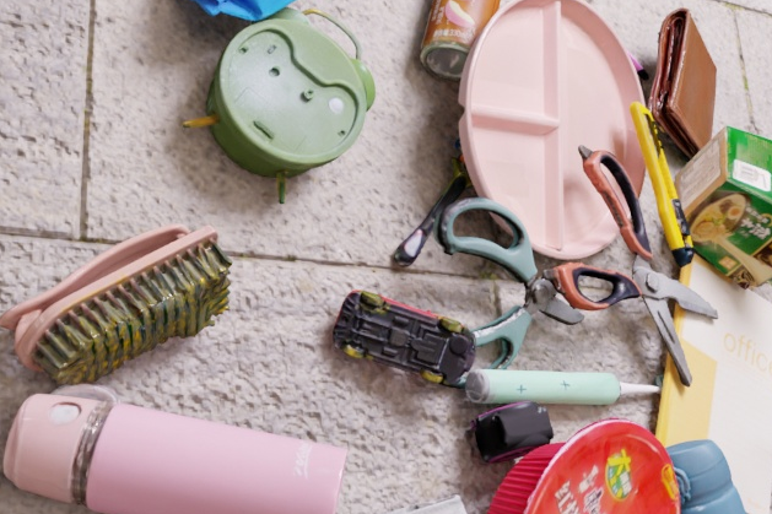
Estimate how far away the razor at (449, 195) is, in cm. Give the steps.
Edge pixels: (460, 139), (392, 265)
Physical size across the line of sight ≈ 11.6 cm
Apparent size = √((460 − 392)² + (265 − 139)²) = 143 px
Focal length ≈ 1130 px
Depth = focal length × physical size ÷ apparent size = 1130 × 11.6 ÷ 143 = 91.7 cm
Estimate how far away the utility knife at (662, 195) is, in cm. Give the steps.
Edge pixels: (640, 102), (685, 266)
Physical size across the line of sight ≈ 15.0 cm
Apparent size = √((685 − 640)² + (266 − 102)²) = 170 px
Depth = focal length × physical size ÷ apparent size = 1130 × 15.0 ÷ 170 = 99.7 cm
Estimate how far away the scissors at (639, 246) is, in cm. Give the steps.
Edge pixels: (581, 146), (688, 385)
Physical size across the line of sight ≈ 22.2 cm
Apparent size = √((688 − 581)² + (385 − 146)²) = 262 px
Depth = focal length × physical size ÷ apparent size = 1130 × 22.2 ÷ 262 = 95.7 cm
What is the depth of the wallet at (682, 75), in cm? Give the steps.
Edge pixels: (689, 12), (677, 149)
Physical size across the line of sight ≈ 13.2 cm
Apparent size = √((689 − 677)² + (149 − 12)²) = 138 px
Depth = focal length × physical size ÷ apparent size = 1130 × 13.2 ÷ 138 = 108.1 cm
